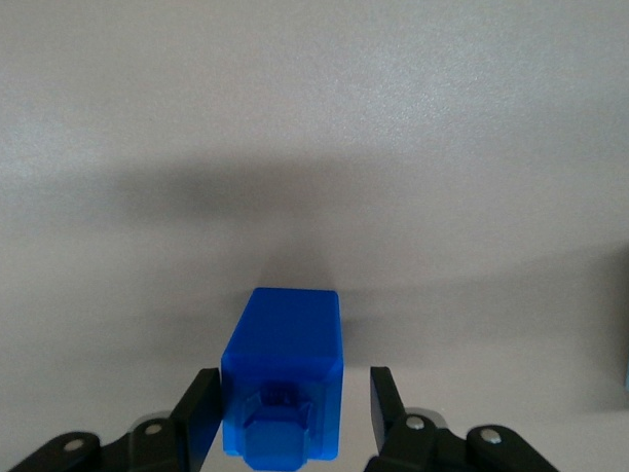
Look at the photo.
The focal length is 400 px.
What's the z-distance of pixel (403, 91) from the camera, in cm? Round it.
19
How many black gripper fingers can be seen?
Two
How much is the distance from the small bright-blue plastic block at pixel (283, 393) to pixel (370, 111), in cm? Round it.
13
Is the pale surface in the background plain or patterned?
Plain, with soft shadows
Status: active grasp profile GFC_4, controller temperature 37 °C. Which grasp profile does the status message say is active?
GFC_4
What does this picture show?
A glossy blue plastic block sits between two black gripper fingers above a plain greyish-beige surface with soft shadows.
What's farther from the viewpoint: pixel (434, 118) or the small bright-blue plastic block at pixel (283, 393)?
pixel (434, 118)
